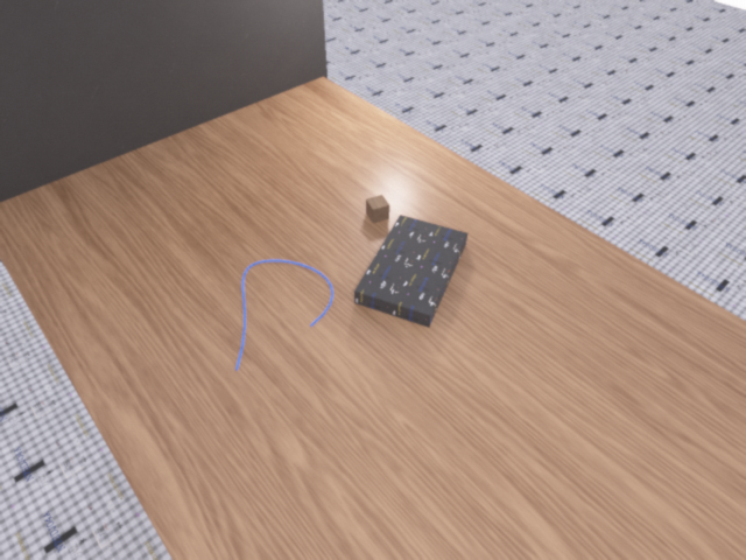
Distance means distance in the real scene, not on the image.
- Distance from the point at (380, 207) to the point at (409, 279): 17.0 centimetres
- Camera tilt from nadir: 43 degrees
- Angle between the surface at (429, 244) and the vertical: 90 degrees
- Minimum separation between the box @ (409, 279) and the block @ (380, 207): 2.7 centimetres
